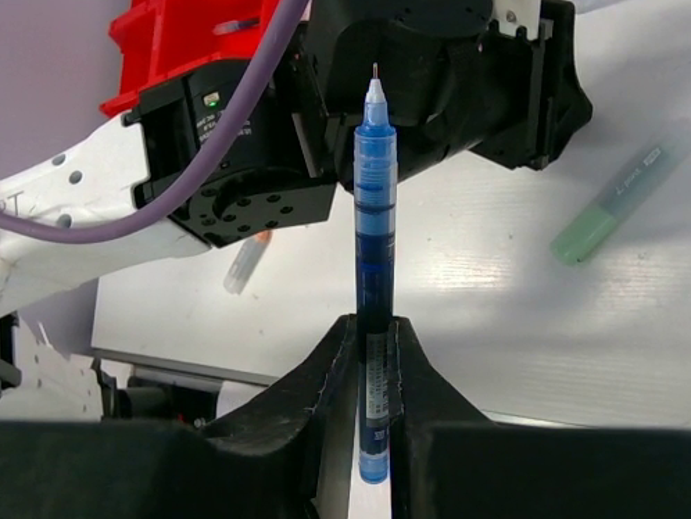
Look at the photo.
[request] Of the spot at <6, 342> and the spot at <96, 387>, which lies nearer to the camera?
[reply] the spot at <6, 342>
[request] For my depth test, please say which of the spot at <150, 401> and the spot at <294, 193> is the farther object.
[reply] the spot at <150, 401>
[request] Where along the depth axis is the spot at <232, 358>, counting from the camera?
[reply] 63.0 centimetres
[request] From where this photo was taken, how far away is the spot at <99, 27>?
[reply] 94.5 centimetres
[request] So how far away from us is the spot at <633, 404> in this picture?
[reply] 34.1 centimetres
[request] What is the Euclidean distance between the spot at <96, 387> and the spot at <232, 358>?
[reply] 13.9 centimetres
